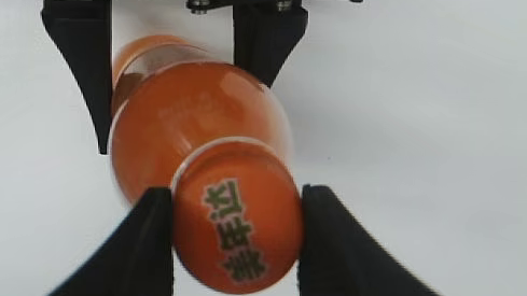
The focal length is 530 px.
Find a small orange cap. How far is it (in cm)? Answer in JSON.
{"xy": [237, 202], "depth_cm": 10.6}
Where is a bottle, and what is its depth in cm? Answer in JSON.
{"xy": [199, 130], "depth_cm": 13.2}
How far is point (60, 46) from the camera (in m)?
0.202
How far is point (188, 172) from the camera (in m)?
0.116
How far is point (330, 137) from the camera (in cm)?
37.8
